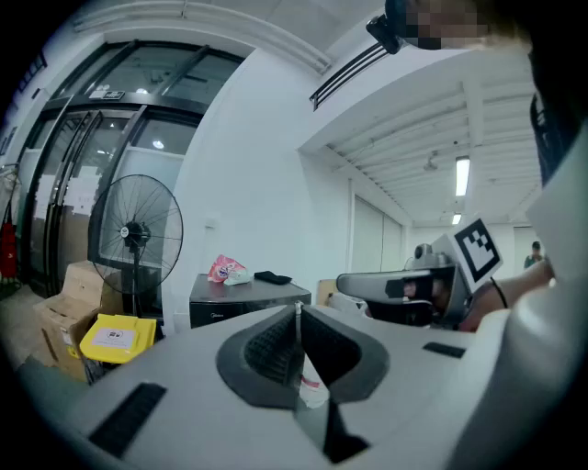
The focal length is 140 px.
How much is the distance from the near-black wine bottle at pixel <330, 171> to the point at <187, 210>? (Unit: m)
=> This image doesn't seem to have a near-black wine bottle in it.
